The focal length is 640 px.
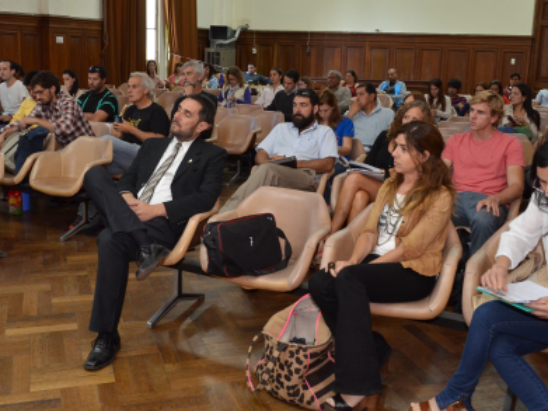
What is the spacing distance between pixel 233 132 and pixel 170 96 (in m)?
2.73

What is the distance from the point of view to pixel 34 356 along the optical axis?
2.89m

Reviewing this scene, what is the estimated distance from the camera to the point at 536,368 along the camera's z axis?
2923 mm

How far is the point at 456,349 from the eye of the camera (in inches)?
123

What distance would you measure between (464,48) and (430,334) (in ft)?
45.1

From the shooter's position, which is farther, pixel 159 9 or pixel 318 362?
pixel 159 9

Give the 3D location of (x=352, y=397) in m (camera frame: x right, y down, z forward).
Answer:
(0.30, 0.73, 2.45)

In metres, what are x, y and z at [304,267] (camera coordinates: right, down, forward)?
(0.14, 0.27, 2.85)

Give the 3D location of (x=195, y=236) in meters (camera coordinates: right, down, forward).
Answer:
(-0.40, 0.16, 3.25)

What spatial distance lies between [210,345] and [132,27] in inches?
429

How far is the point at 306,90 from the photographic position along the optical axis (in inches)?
181

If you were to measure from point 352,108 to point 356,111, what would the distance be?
0.11m

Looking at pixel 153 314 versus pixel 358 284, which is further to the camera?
pixel 153 314

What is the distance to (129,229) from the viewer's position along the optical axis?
295 cm

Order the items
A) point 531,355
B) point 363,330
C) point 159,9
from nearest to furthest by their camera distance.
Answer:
point 363,330
point 531,355
point 159,9

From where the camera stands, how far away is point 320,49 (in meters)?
16.1

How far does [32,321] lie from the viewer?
3.27 m

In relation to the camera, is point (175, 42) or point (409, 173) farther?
point (175, 42)

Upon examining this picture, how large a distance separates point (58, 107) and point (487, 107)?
10.8 feet

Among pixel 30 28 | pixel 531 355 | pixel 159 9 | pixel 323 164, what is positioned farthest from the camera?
pixel 159 9

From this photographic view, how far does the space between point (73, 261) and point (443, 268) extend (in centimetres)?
259

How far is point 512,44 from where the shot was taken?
15.6 metres

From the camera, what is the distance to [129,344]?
308cm
